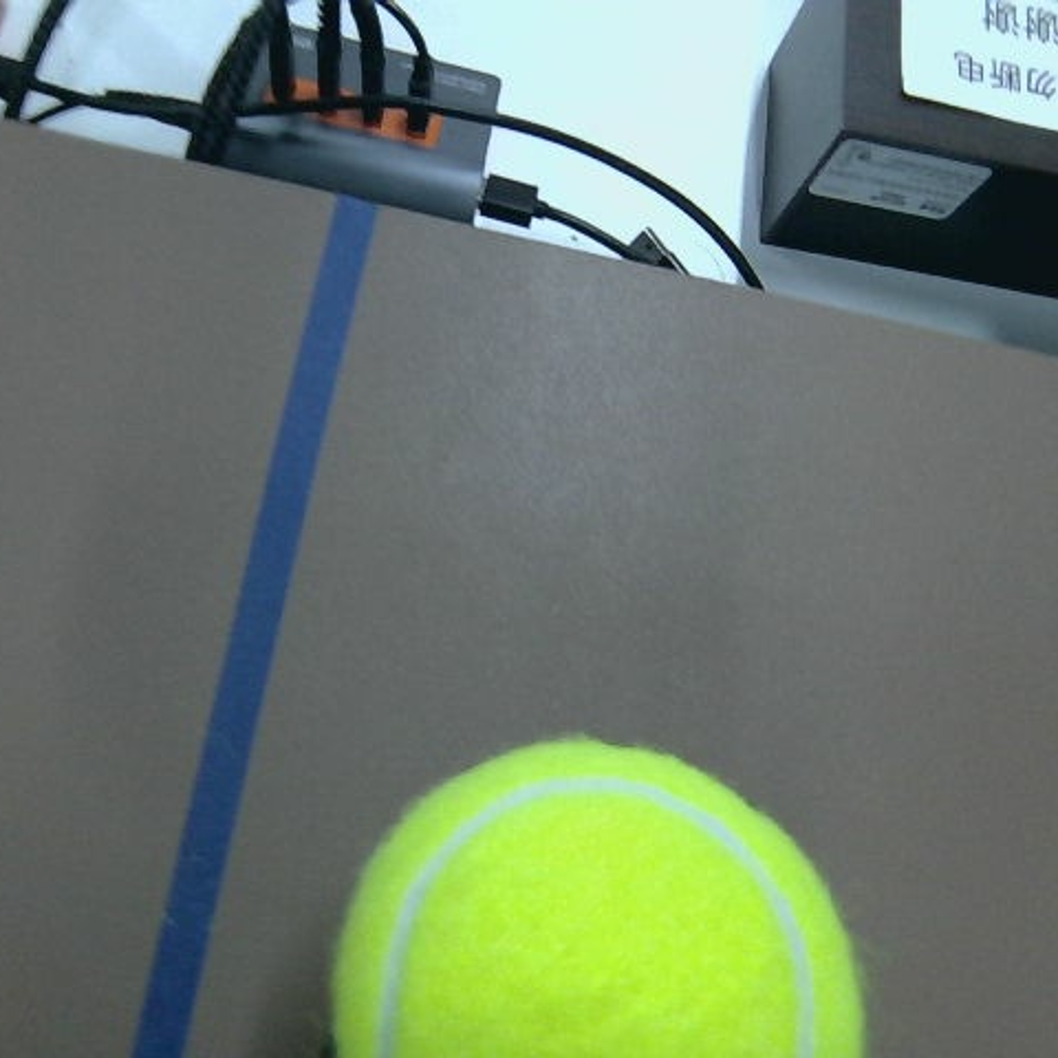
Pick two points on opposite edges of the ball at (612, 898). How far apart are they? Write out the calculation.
Physical size ≈ 7.5 cm
Endpoints: (353, 898), (829, 898)
Apparent size = 829 - 353 = 476 px
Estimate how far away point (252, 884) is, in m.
0.21
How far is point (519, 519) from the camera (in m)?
0.24
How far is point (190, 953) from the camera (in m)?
0.21
